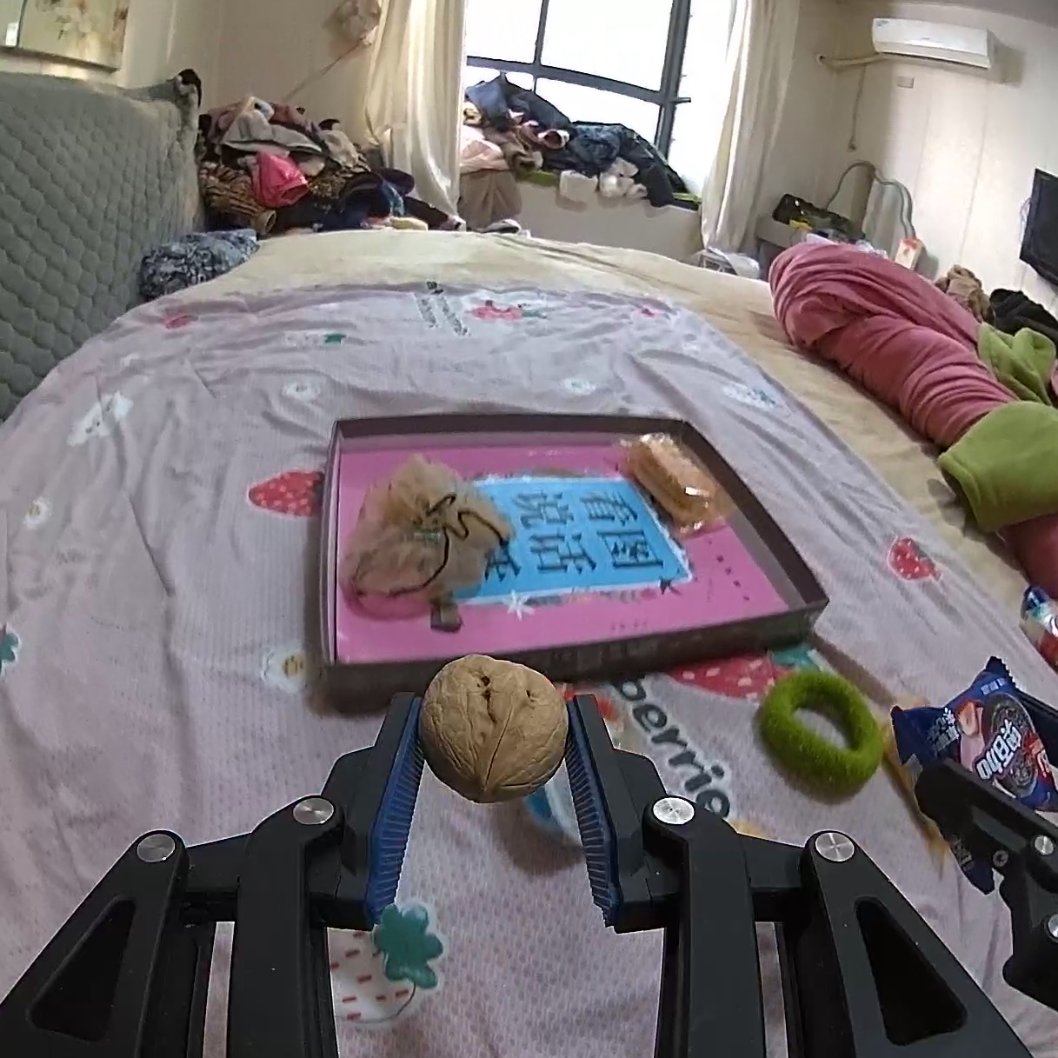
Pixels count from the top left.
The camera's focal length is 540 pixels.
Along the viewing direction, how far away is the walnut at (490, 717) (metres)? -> 0.10m
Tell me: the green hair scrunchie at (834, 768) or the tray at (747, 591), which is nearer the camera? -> The green hair scrunchie
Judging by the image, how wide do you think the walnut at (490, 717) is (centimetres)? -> 3cm
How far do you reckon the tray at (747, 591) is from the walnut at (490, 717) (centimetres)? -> 29cm
